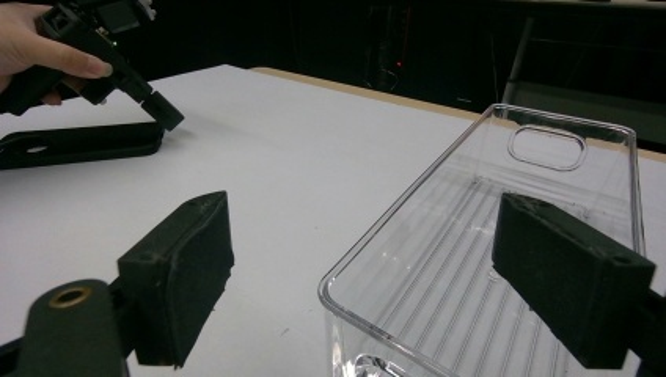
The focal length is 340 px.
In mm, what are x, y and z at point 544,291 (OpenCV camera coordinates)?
(52, 25, 83)

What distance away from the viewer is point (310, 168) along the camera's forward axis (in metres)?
0.343

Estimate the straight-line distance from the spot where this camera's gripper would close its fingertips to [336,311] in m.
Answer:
0.036

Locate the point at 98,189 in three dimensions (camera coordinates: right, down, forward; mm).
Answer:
(-213, 1, 308)

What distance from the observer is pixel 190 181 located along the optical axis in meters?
0.322

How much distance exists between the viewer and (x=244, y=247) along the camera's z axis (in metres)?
0.248

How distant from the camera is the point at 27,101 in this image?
1.027 ft

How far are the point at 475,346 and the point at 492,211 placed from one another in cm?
13.4

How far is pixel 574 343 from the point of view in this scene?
74 millimetres

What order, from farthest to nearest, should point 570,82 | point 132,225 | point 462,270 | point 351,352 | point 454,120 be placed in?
point 570,82, point 454,120, point 132,225, point 462,270, point 351,352

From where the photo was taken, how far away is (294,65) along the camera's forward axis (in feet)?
5.603

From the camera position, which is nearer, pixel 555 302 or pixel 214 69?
pixel 555 302

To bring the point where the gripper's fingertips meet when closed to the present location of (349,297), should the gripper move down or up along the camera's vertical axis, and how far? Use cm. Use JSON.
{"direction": "down", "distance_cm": 4.1}

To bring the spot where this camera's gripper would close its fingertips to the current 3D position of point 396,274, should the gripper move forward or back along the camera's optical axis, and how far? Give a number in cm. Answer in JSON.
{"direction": "forward", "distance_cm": 8.6}

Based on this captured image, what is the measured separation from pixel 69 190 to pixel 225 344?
23.3 cm

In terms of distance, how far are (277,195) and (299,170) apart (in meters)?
0.047

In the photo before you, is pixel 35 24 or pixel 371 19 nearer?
pixel 35 24

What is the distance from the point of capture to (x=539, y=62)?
4.947 ft

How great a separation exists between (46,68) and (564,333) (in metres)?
0.412

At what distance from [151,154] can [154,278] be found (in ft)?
1.145

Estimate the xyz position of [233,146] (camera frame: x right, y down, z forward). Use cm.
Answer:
(-11.1, -4.6, 38.4)

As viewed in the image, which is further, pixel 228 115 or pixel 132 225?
pixel 228 115

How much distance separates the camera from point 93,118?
447 mm

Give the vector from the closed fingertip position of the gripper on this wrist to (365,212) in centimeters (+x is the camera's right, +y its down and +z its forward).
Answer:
(1.8, 1.4, 17.2)

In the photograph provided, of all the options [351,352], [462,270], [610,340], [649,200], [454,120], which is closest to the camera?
[610,340]

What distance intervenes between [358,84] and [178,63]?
84.8 cm

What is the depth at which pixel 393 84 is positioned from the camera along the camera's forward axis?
82.48 inches
